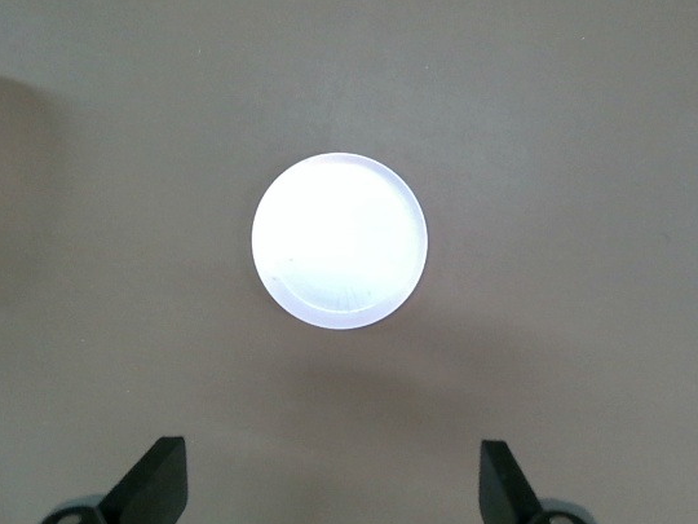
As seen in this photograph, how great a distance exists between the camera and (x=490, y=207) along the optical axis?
1.708 feet

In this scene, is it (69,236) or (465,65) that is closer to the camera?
(465,65)

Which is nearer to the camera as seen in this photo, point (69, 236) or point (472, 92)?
point (472, 92)

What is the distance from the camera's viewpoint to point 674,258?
19.90 inches

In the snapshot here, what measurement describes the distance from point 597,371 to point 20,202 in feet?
2.19

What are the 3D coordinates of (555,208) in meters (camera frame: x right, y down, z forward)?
(0.216, -0.055, 0.514)

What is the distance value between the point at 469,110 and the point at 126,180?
1.244 ft

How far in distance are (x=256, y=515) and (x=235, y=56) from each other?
0.52 metres

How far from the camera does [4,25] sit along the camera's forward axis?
0.56 m

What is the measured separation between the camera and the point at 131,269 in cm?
57.1

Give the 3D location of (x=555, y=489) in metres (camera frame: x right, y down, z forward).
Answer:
(0.231, 0.255, 0.543)

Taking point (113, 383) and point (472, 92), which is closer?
point (472, 92)

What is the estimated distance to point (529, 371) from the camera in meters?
0.53

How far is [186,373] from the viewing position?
57.7 cm

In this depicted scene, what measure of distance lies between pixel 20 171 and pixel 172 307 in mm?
228

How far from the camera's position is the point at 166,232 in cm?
56.2

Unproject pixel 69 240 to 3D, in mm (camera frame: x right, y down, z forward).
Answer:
(-315, -25, 575)

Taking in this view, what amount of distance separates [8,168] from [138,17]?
224mm

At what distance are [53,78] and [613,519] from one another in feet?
2.58

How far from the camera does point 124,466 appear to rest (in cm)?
59.8

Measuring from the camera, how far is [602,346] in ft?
1.71
